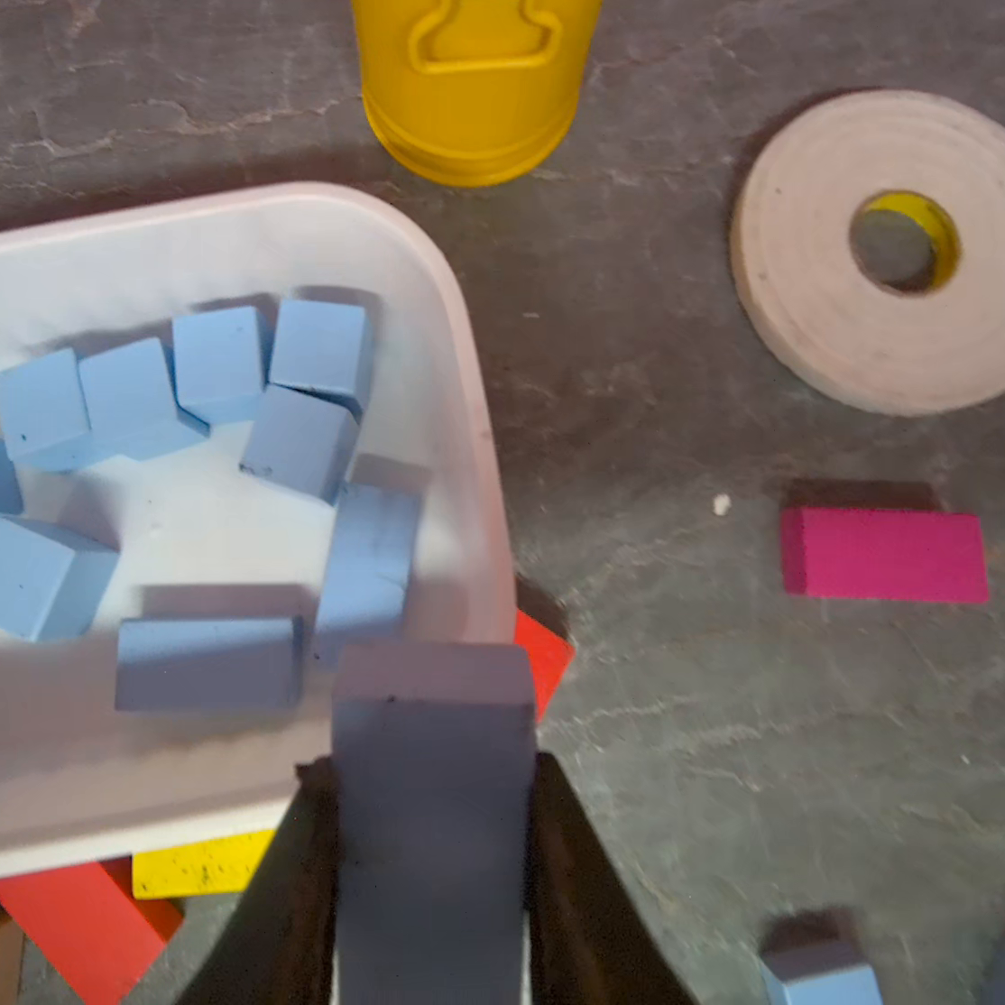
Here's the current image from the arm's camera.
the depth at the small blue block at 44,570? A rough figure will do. 20 centimeters
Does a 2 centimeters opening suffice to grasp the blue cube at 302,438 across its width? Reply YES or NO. NO
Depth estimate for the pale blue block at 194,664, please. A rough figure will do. 21 centimeters
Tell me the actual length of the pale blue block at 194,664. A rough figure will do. 6 centimeters
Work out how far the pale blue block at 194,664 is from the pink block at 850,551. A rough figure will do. 23 centimeters
